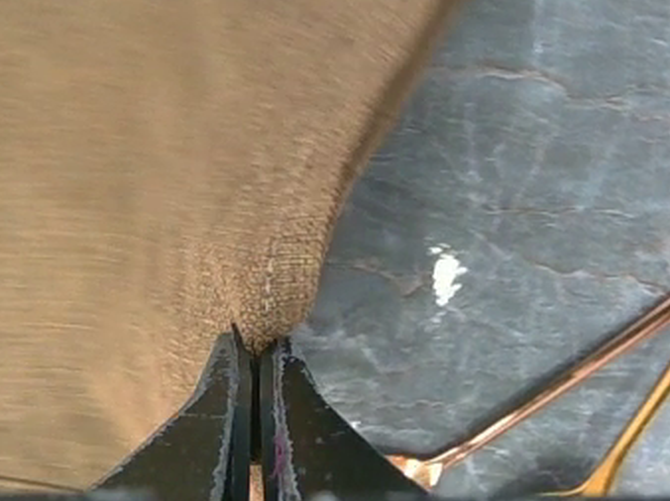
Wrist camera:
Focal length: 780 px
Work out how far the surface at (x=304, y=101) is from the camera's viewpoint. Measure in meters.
0.228 meters.
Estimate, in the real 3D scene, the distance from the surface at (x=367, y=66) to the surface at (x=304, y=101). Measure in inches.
0.8 inches.
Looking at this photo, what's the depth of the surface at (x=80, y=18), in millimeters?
234 millimeters.
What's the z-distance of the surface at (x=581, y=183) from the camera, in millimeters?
239 millimeters.
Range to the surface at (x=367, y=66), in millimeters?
224 millimeters.
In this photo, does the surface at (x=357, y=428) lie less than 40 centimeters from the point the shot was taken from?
Yes.
